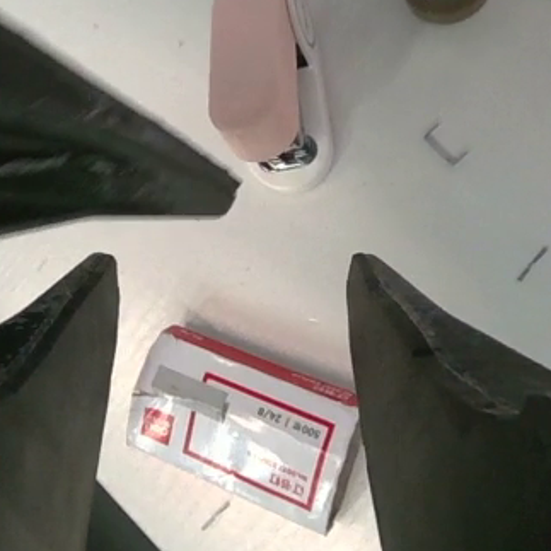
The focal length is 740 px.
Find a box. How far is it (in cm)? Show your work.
Location: (241, 420)
Edge pixels: (138, 386), (345, 465)
Span in the image = √((345 - 138)² + (465 - 386)²) = 222 px
Physical span ≈ 6.7 cm
Distance from the camera = focal length · physical span / span in the image = 740 · 6.7 / 222 = 22.3 cm
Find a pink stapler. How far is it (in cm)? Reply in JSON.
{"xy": [266, 72], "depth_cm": 19.3}
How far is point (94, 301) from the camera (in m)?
0.121
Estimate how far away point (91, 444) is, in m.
0.121
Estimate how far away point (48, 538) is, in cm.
9.3
